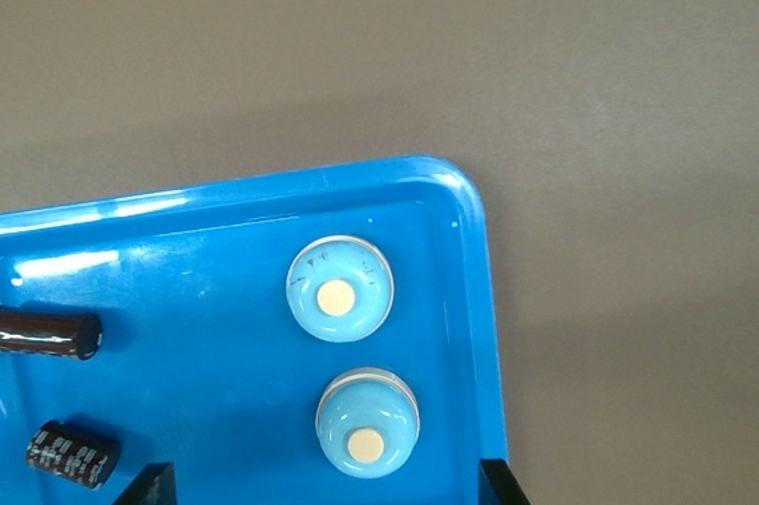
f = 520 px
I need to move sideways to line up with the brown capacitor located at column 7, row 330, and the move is 7.8 inches to the left.
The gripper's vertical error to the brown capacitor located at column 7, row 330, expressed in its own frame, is 0.6 inches up.
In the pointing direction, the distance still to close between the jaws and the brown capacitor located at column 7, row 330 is 5.7 inches.
